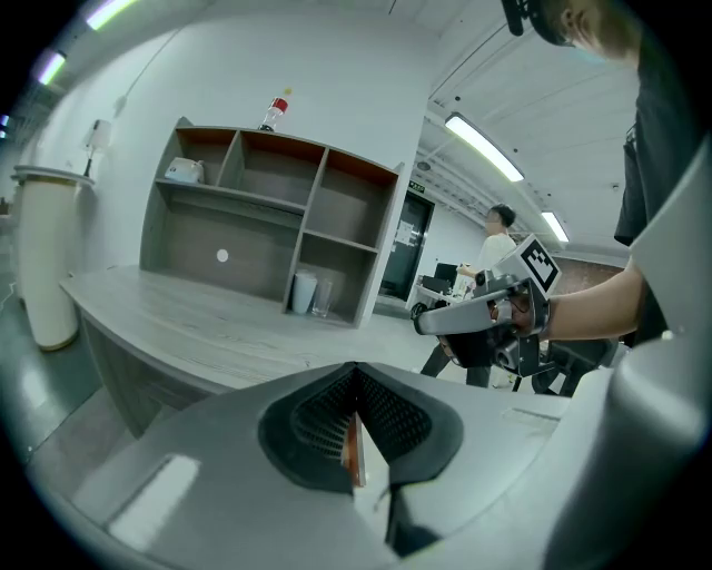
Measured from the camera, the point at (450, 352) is 19.2 centimeters away.
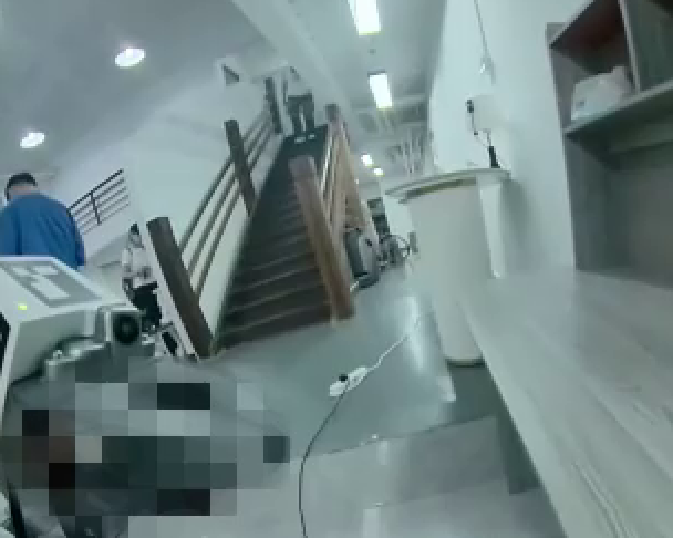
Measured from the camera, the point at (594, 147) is 65.9 centimeters away.
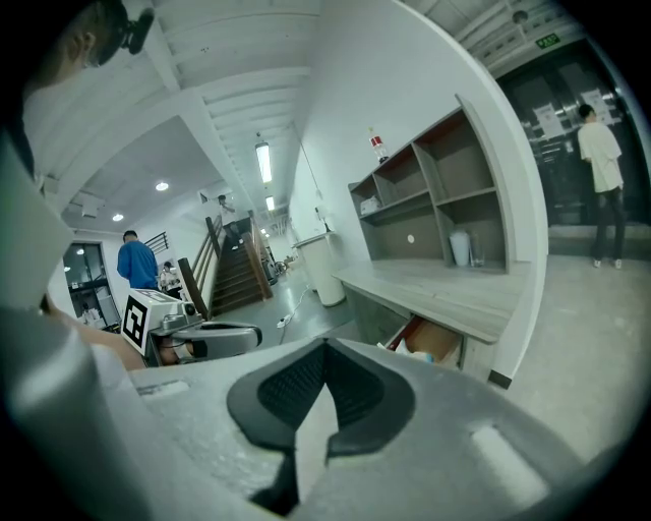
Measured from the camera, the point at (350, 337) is 125.4 centimeters away.
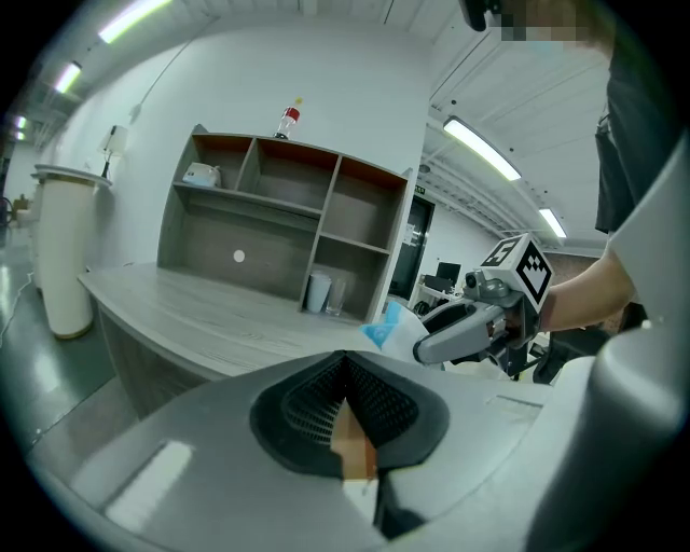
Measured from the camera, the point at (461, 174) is 229.1 centimeters away.
